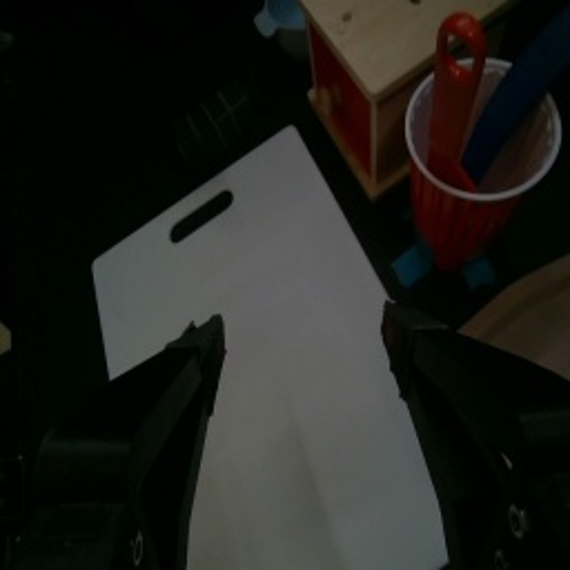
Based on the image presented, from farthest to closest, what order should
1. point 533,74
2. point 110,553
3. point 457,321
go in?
point 457,321, point 533,74, point 110,553

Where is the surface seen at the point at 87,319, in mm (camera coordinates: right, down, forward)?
(-233, 32, 406)

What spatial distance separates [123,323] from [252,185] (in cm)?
19.3

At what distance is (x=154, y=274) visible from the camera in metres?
0.410

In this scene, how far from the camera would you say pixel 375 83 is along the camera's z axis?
304 mm

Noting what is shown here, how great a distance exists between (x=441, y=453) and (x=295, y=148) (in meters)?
0.376

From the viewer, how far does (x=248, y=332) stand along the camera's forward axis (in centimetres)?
35.6

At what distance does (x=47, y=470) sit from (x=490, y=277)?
1.157ft

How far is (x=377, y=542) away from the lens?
0.867 feet

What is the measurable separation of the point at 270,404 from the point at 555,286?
264 mm

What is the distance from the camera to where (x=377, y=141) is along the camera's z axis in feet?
1.092

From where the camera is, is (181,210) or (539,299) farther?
(181,210)

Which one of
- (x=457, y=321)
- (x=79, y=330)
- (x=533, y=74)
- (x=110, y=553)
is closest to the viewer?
(x=110, y=553)

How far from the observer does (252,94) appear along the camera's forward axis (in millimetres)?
499

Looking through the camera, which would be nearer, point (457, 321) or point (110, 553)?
point (110, 553)

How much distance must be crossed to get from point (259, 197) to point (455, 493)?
354 millimetres

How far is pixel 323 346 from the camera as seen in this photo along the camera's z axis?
0.334 meters

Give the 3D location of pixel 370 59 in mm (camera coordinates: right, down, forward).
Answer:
(77, -154, 319)

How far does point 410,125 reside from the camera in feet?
0.914

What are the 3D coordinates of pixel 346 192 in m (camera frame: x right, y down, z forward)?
(0.068, -0.078, 0.399)

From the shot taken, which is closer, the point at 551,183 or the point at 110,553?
the point at 110,553

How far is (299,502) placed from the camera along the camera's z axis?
0.286 m
